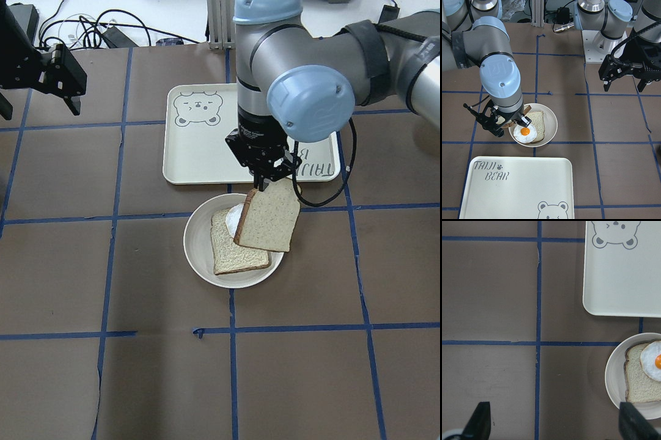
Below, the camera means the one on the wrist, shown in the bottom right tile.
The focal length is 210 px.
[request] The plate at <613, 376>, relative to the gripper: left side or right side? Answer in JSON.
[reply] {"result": "right"}
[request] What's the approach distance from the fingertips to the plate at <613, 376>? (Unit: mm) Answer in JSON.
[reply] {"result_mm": 327}
